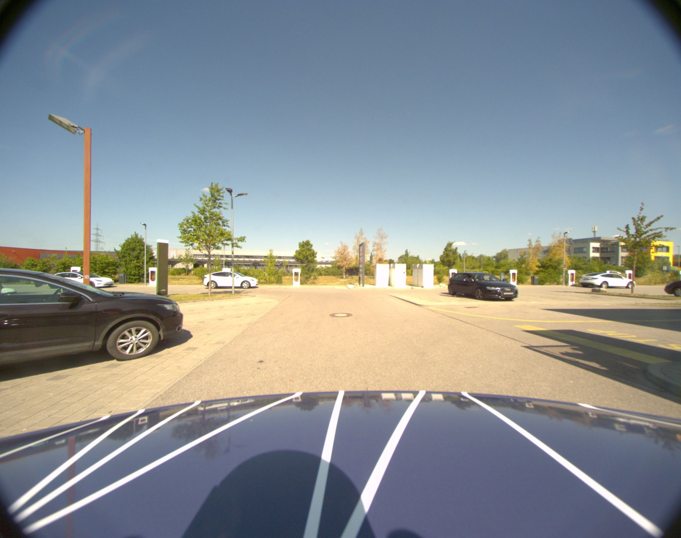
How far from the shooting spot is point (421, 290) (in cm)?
1981

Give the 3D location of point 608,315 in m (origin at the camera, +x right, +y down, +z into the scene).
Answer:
(9.33, 1.54, 8.37)

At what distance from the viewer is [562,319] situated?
25.2 ft

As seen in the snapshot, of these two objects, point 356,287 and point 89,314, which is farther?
point 356,287

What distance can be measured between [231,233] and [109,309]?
10.7 meters

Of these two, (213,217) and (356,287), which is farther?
(356,287)

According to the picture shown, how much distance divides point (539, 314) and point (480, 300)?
132 inches

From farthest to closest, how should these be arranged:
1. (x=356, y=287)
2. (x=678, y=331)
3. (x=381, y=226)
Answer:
(x=381, y=226)
(x=356, y=287)
(x=678, y=331)

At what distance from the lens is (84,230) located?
7399mm

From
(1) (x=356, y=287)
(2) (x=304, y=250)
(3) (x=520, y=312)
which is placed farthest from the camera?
(2) (x=304, y=250)

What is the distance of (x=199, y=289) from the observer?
2104 cm

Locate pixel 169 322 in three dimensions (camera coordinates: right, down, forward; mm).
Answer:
(-3381, 1006, 4690)

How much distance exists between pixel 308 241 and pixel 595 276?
104 ft

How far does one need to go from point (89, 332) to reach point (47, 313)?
0.55 metres

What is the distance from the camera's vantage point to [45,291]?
141 inches

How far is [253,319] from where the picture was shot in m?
8.42

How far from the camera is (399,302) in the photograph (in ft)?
38.8

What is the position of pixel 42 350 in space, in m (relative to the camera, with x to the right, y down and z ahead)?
(-4.22, 1.12, 3.38)

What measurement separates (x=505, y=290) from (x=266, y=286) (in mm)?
20511

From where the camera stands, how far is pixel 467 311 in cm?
922

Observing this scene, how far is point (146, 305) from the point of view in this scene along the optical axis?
15.5ft

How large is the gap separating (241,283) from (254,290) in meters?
2.21

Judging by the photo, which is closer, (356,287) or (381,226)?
(356,287)
